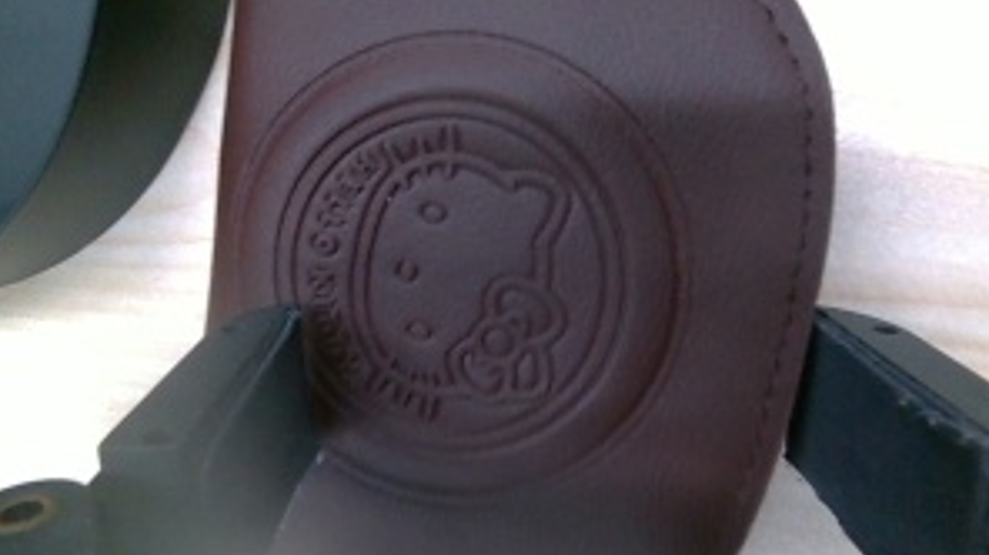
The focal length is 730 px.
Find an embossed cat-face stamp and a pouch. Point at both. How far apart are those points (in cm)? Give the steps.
Embossed cat-face stamp: at (472, 282), depth ~ 9.5 cm
Pouch: at (512, 105), depth ~ 8.9 cm
Offset across the image ~ 2.2 cm
Depth offset = 9.5 - 8.9 = 0.6 cm
Straight-line distance = sqrt(offset across the image**2 + depth offset**2) = sqrt(2.2**2 + 0.6**2) = 2.3 cm
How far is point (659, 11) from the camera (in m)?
0.083
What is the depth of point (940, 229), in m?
0.106
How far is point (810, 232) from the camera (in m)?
0.086
